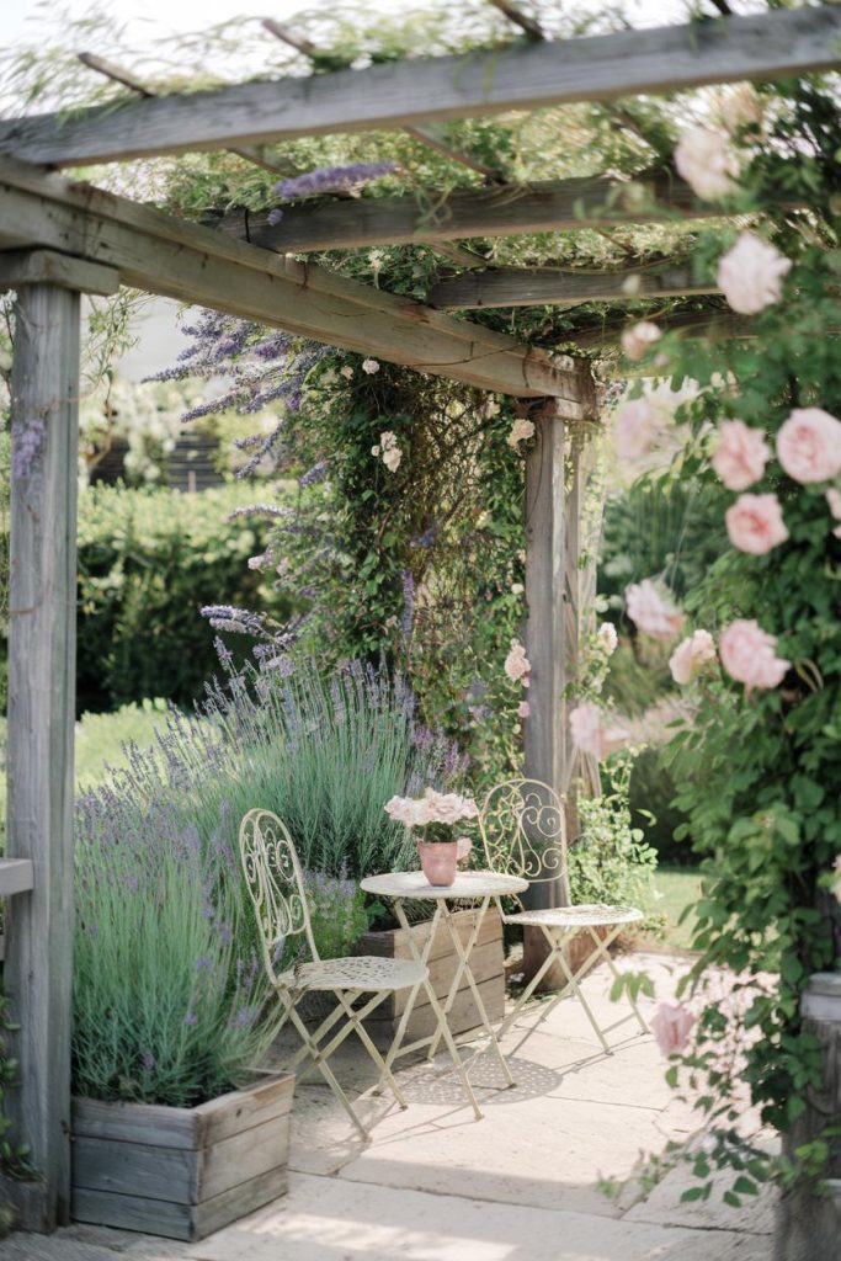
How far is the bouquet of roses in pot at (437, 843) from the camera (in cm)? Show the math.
Opposite edges: (431, 789), (431, 886)
Actual span ≈ 30.1 cm
Span in the image = 886 − 789 = 97 px
Focal length ≈ 1540 px
Depth = focal length × actual span / span in the image = 1540 × 30.1 / 97 = 477.9 cm
